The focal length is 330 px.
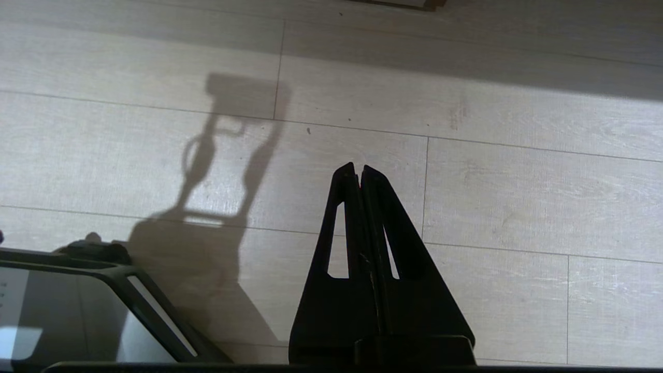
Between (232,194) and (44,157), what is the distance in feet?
1.081

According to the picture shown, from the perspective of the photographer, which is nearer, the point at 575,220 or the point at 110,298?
the point at 110,298

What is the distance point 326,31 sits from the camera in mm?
640

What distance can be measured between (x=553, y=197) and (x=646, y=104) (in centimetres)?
28.5

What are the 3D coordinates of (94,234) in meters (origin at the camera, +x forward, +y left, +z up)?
(0.572, 0.407, -0.079)

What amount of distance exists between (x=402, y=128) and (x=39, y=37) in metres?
0.678

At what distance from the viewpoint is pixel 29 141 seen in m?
0.580

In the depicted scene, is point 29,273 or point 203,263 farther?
point 203,263

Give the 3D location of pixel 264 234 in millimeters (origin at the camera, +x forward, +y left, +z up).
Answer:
(594, 118, -82)

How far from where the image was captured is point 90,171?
583 millimetres

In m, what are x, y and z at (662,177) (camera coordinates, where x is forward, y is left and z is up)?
(0.657, -0.661, 0.023)

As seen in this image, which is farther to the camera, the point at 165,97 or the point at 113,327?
the point at 165,97

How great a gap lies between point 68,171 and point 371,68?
1.885ft

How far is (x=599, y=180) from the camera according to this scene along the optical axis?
0.645 meters

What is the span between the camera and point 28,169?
0.575 meters

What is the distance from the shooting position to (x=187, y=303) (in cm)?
57.3

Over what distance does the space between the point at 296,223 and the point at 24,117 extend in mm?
509

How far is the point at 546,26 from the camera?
672mm

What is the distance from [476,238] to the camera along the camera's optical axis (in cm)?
62.0

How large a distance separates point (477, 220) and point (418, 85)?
0.924 feet

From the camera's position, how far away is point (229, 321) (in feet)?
1.884
